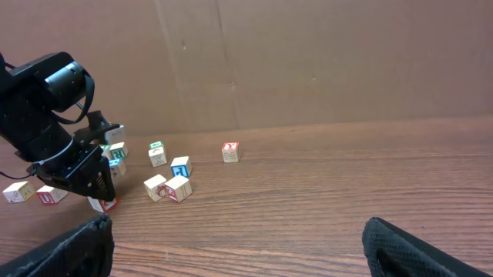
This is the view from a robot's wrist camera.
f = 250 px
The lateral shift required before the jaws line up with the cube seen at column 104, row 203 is 0.241 meters to the left.
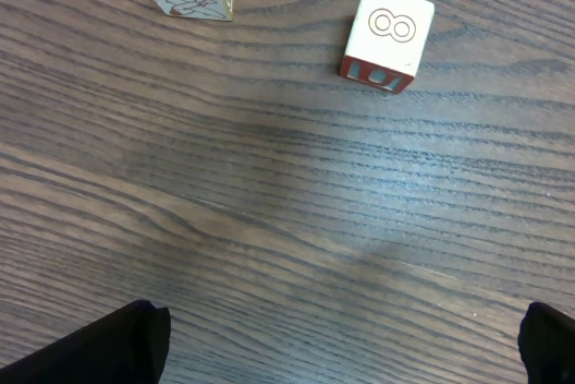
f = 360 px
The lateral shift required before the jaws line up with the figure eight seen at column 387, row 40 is 0.023 meters to the right.
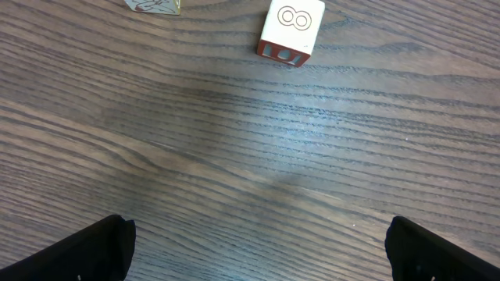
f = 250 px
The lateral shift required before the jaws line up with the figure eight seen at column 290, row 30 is 0.023 meters to the right.
